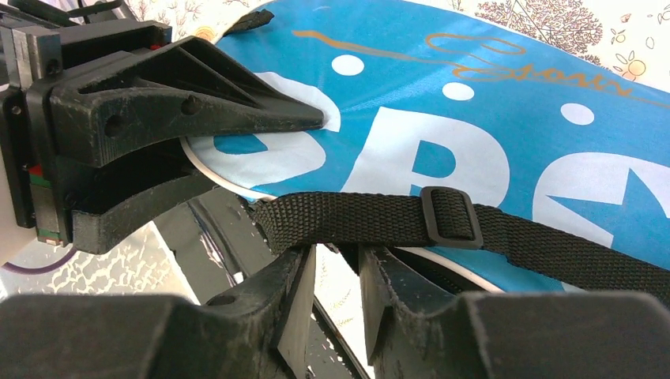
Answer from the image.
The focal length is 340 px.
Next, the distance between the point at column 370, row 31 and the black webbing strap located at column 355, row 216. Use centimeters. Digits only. 15.7
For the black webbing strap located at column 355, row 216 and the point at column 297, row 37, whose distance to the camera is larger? point at column 297, row 37
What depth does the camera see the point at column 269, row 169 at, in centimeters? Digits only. 15.1
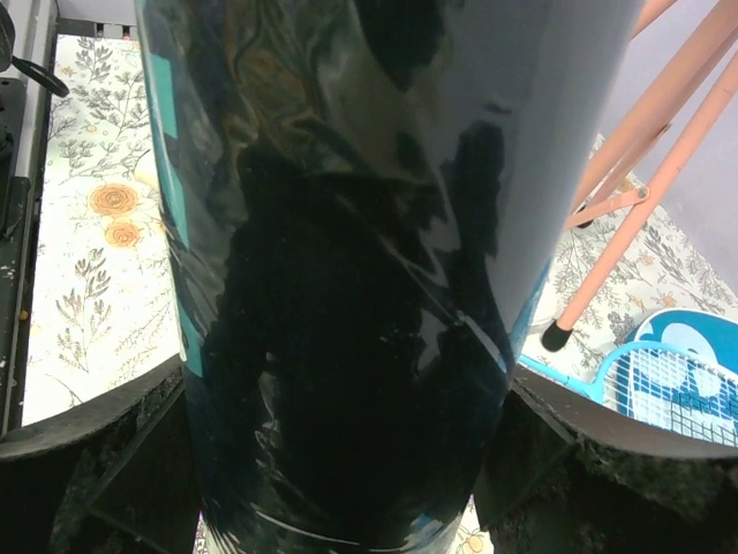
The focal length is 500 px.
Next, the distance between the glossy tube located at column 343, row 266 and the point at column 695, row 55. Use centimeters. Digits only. 40.7
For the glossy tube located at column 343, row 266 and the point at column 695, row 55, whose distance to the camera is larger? point at column 695, row 55
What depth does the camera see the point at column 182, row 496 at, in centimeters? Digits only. 10.9
